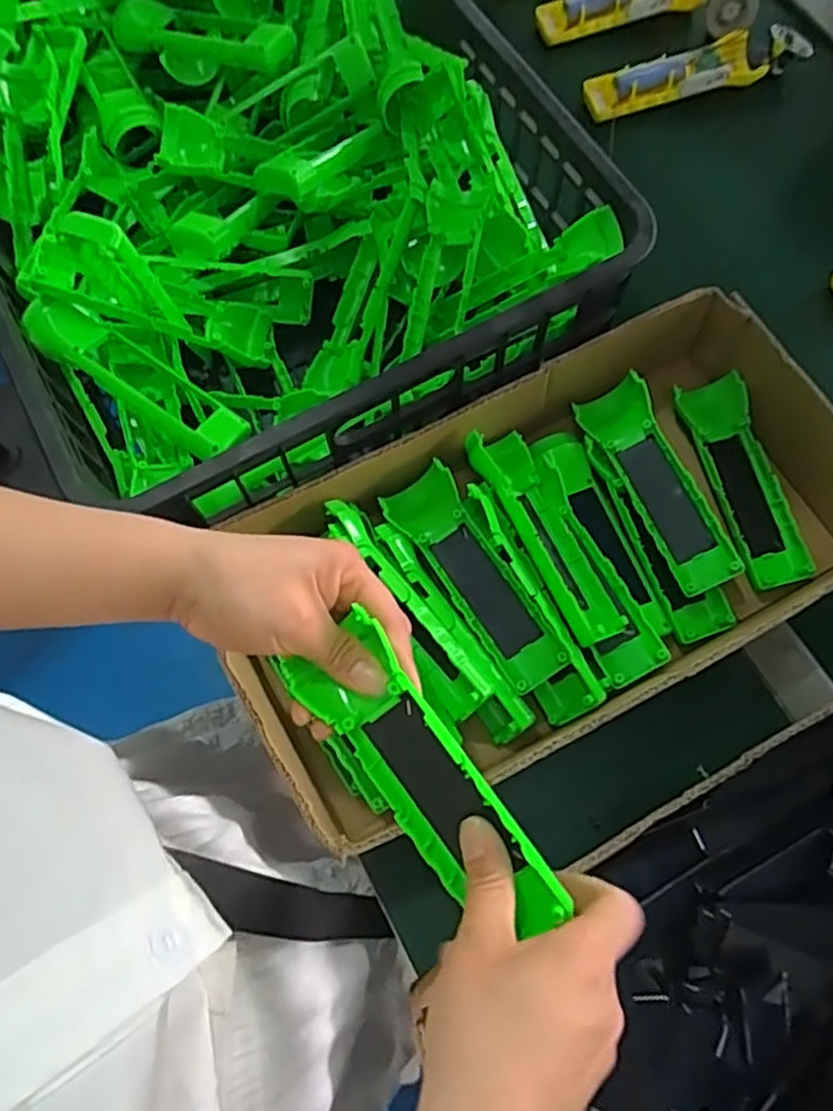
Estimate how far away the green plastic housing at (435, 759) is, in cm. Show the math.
Edges: (342, 621), (556, 927)
True size ≈ 16.7 cm
Apparent size = sqrt((556 - 342)^2 + (927 - 621)^2) = 373 px
Focal length ≈ 720 px
Depth = focal length * true size / apparent size = 720 * 16.7 / 373 = 32.2 cm
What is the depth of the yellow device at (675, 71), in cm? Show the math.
Edges: (592, 119), (766, 64)
True size ≈ 17.5 cm
Apparent size = sqrt((766 - 592)^2 + (119 - 64)^2) = 182 px
Depth = focal length * true size / apparent size = 720 * 17.5 / 182 = 69.2 cm
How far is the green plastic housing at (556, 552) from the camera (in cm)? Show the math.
Edges: (476, 433), (602, 641)
True size ≈ 16.6 cm
Apparent size = sqrt((602 - 476)^2 + (641 - 433)^2) = 243 px
Depth = focal length * true size / apparent size = 720 * 16.6 / 243 = 49.2 cm
